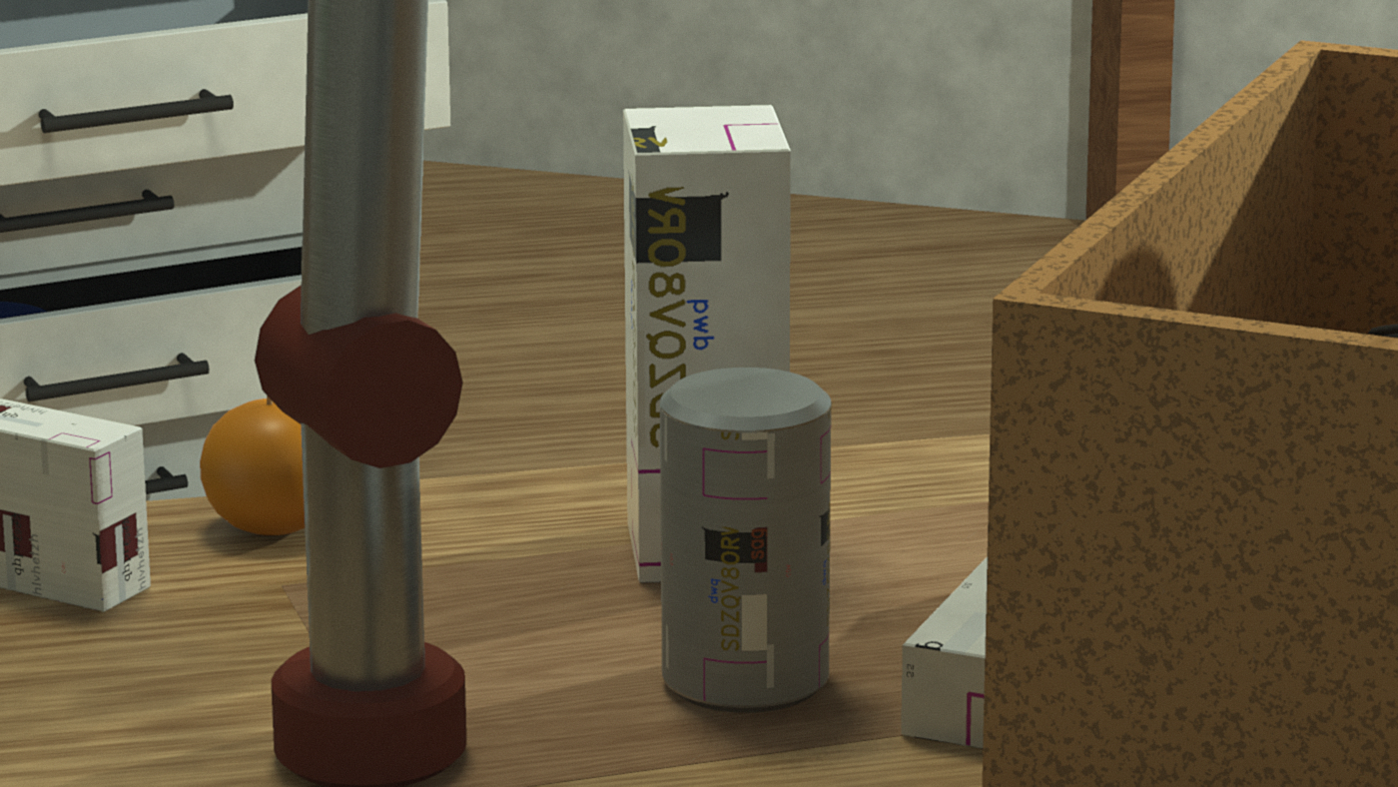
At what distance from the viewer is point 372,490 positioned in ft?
4.688

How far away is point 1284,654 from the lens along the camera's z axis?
1295mm

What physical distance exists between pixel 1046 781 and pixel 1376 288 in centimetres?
37.6

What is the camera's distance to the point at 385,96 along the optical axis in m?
1.385

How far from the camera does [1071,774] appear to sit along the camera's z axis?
1341 mm

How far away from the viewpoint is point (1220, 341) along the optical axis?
1270 mm

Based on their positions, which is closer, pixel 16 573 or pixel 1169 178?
pixel 1169 178

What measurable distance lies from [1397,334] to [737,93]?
2891 millimetres

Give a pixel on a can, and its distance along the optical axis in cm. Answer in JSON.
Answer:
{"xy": [745, 538], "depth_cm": 149.3}

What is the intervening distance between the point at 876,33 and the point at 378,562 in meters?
2.962

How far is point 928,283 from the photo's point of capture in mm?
4123

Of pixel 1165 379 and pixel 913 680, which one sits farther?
pixel 913 680

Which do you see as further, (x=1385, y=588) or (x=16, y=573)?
(x=16, y=573)

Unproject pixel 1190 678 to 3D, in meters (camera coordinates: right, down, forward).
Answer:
(0.165, 0.095, 1.311)

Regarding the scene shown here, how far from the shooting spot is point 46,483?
1.615 m

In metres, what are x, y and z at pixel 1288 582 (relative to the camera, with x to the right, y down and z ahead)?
(0.194, 0.062, 1.286)

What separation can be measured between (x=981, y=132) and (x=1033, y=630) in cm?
304.4

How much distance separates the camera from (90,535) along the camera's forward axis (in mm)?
1611
